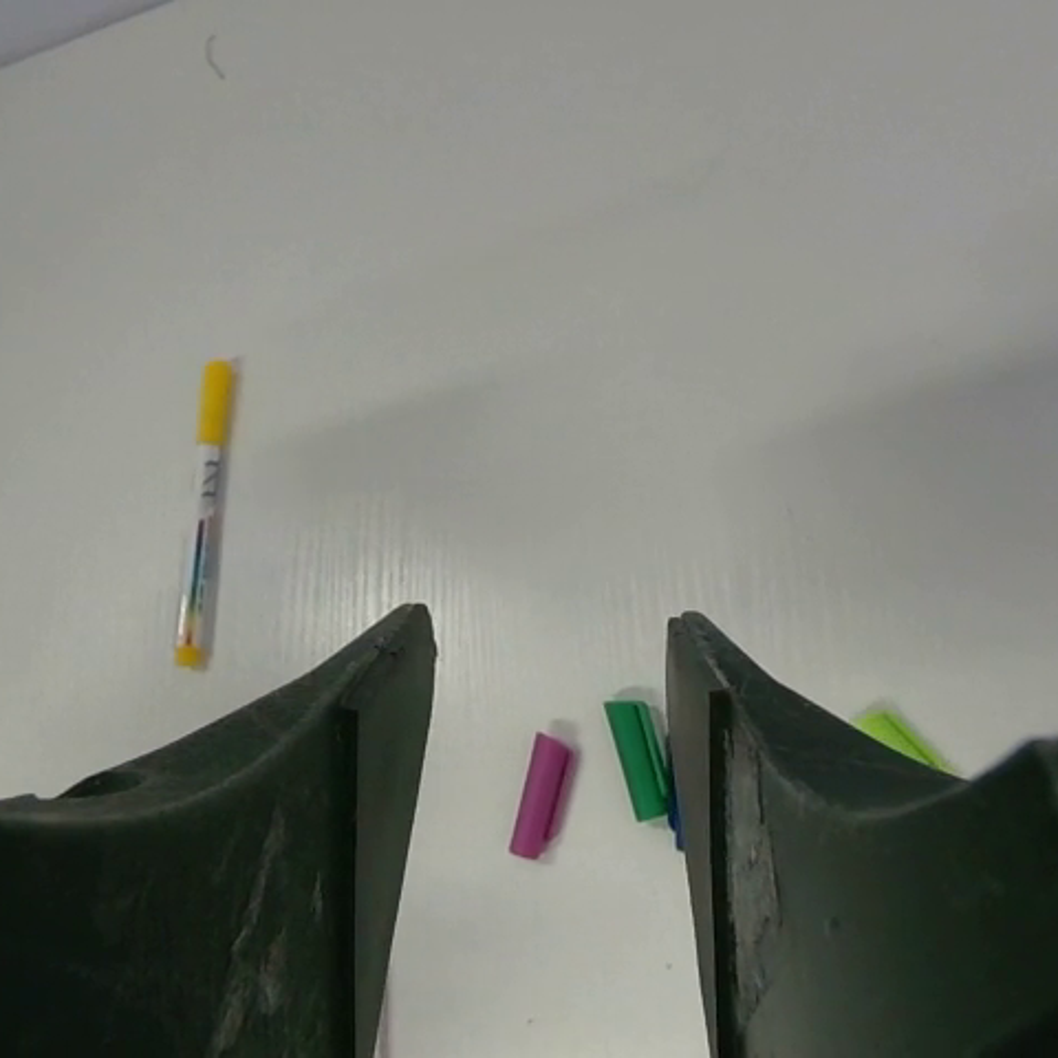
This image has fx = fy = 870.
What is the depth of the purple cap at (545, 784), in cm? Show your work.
Actual span ≈ 4.1 cm
Edges: (528, 858), (556, 738)
Span in the image = √((556 - 528)² + (858 - 738)²) = 123 px
Distance from the camera = focal length × actual span / span in the image = 870 × 4.1 / 123 = 29.0 cm
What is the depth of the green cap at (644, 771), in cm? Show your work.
Actual span ≈ 3.9 cm
Edges: (625, 701), (657, 816)
Span in the image = √((657 - 625)² + (816 - 701)²) = 119 px
Distance from the camera = focal length × actual span / span in the image = 870 × 3.9 / 119 = 28.5 cm
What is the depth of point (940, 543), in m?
0.286
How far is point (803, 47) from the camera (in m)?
0.361
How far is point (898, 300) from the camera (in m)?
0.316
